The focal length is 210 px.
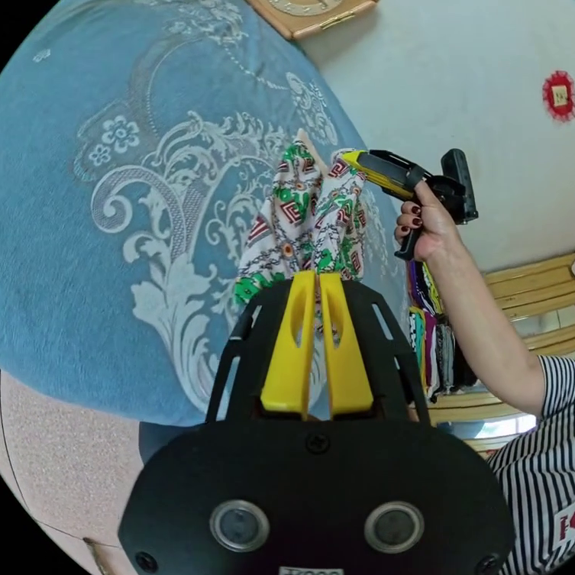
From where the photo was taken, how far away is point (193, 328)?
8.33 inches

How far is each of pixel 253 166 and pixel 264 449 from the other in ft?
1.220

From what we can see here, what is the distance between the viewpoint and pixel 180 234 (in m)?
0.218

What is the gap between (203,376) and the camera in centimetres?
20.5

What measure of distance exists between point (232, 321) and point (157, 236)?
126 mm

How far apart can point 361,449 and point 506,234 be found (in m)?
2.333

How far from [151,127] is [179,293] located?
8.09 inches

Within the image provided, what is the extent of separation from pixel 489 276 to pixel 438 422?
171.6 centimetres

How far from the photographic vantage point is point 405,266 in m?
1.256

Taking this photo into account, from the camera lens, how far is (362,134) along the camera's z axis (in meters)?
0.951

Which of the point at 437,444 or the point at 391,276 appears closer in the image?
the point at 437,444

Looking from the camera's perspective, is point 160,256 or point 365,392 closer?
point 365,392

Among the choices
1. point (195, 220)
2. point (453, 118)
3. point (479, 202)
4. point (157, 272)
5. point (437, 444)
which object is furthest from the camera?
point (479, 202)

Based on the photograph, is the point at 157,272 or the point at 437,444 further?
the point at 157,272

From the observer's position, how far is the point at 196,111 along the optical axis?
9.50 inches

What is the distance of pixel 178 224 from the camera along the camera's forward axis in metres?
0.217

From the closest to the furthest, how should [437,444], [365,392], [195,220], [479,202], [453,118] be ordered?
[437,444] < [365,392] < [195,220] < [453,118] < [479,202]

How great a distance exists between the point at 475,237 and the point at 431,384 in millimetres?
1408

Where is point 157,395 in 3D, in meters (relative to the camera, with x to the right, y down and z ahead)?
(-0.124, 0.100, 0.169)

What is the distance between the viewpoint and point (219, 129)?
0.275m

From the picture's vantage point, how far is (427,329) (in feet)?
3.470

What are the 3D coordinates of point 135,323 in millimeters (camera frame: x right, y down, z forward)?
(-137, 32, 167)

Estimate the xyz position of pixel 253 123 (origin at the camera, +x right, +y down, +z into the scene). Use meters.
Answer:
(-0.075, -0.311, 0.340)
